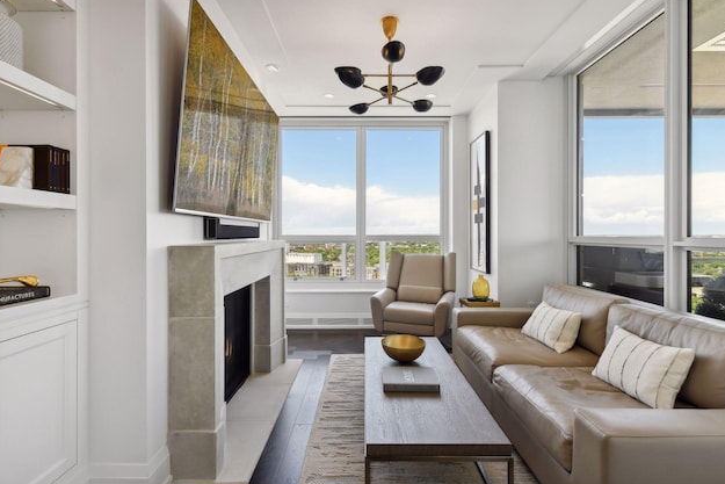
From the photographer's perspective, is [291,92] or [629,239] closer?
[629,239]

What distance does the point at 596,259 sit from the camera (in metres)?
3.55

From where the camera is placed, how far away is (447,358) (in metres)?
2.75

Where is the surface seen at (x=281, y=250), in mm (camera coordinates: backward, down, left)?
(-4007, 76, 766)

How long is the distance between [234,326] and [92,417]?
4.57ft

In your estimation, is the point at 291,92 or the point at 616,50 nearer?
the point at 616,50

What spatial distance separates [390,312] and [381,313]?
0.10 m

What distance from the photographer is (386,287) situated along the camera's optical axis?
16.7ft

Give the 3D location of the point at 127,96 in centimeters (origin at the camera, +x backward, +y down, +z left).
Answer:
(-196, -67, 109)

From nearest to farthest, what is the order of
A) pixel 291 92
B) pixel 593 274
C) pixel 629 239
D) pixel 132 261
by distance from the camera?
pixel 132 261 < pixel 629 239 < pixel 593 274 < pixel 291 92

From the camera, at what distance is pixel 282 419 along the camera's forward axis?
9.22 ft

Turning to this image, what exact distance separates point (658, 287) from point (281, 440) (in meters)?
2.60

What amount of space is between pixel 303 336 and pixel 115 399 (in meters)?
3.19

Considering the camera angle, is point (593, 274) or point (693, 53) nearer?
point (693, 53)

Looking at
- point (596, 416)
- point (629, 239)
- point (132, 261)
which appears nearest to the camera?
point (596, 416)

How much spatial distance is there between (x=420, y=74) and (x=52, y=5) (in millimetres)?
1983

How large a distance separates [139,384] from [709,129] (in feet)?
10.6

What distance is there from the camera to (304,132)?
5632mm

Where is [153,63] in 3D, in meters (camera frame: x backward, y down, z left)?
(-2.04, -0.86, 1.00)

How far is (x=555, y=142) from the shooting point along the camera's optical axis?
3998 millimetres

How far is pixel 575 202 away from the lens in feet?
12.7

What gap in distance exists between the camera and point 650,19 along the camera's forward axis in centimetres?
283

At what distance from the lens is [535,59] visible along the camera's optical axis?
3.54 metres
